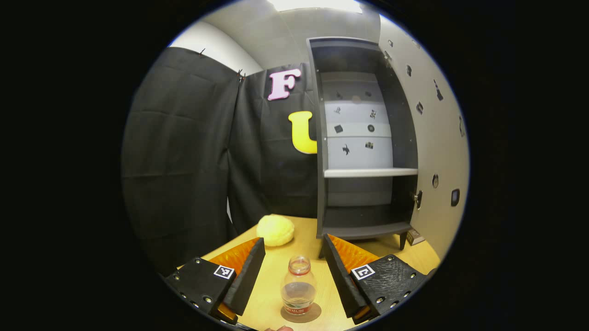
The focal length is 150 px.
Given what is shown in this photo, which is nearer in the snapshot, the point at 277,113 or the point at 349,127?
the point at 349,127

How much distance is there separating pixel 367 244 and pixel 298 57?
3434 millimetres

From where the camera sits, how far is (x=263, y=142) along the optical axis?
100.4cm

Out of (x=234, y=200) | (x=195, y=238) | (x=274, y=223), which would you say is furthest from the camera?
(x=234, y=200)

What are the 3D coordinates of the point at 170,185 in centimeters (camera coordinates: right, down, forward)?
(-78.8, 13.3, 68.6)

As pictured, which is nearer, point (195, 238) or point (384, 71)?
point (384, 71)

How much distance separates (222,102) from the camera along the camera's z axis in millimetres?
1083

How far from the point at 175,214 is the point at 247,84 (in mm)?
1434

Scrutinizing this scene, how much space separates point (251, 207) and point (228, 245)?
529 mm

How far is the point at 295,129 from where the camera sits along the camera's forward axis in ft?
3.001

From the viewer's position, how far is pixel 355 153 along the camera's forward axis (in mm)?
643

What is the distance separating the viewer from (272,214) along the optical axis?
0.951 m

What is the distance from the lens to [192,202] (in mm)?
811

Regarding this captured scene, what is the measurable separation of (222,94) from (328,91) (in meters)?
0.995

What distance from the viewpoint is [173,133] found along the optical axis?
710 millimetres

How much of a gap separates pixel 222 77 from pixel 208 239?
1.646 metres

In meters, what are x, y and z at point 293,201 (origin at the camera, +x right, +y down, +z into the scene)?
(0.001, 0.240, 0.903)

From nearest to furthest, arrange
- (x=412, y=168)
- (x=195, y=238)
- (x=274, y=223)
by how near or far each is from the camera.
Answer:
(x=412, y=168) → (x=274, y=223) → (x=195, y=238)

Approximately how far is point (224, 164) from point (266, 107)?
608mm

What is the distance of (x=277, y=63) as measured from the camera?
249.4cm

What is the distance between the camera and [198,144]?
2.926 ft

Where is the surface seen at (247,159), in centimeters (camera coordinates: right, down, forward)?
(-33.4, -6.7, 103.8)

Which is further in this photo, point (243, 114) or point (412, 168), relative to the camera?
point (243, 114)
